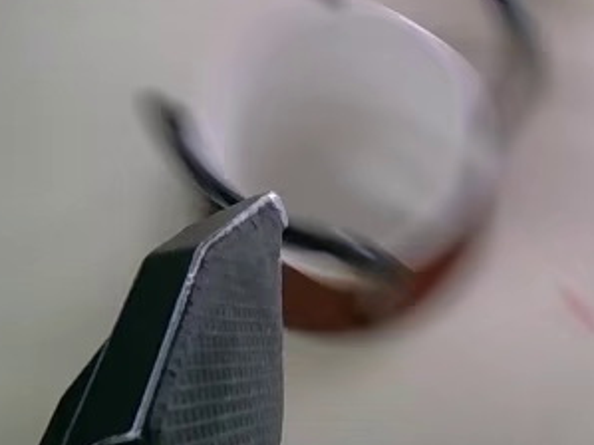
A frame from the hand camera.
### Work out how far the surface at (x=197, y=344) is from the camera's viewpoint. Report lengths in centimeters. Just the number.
7.6

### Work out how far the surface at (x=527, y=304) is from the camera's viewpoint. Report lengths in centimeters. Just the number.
28.6

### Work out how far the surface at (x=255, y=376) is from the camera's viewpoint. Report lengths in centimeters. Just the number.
9.0

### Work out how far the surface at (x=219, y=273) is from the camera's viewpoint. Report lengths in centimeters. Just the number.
8.3

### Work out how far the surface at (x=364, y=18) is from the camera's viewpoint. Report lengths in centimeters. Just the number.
22.8

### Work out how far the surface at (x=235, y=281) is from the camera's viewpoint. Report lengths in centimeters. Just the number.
8.7

